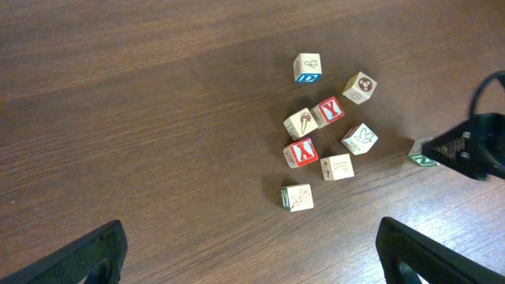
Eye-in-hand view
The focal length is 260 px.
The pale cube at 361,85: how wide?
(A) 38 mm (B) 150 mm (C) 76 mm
(A)

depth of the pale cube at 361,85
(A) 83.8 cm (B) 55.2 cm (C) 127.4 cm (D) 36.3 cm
(D)

